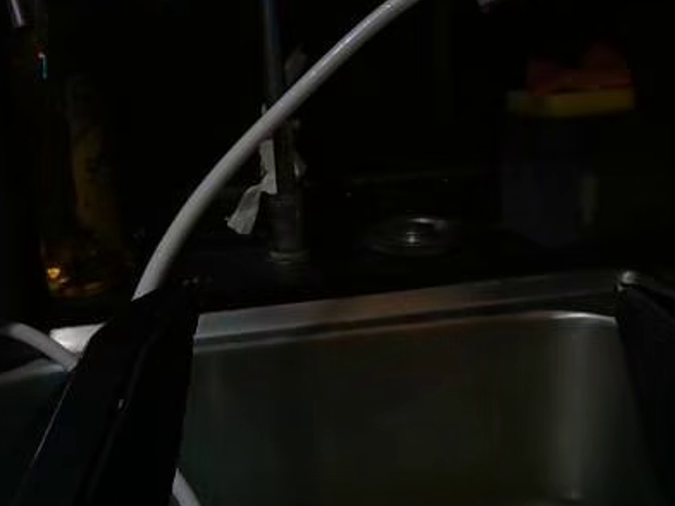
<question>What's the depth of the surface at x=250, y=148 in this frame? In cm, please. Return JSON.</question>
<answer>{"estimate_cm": 39.3}</answer>
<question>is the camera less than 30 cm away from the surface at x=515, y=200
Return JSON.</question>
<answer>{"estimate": false}</answer>
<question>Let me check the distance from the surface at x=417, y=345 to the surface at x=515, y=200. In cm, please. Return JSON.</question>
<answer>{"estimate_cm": 14.8}</answer>
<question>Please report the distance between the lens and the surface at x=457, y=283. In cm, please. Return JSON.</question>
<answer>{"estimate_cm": 50.0}</answer>
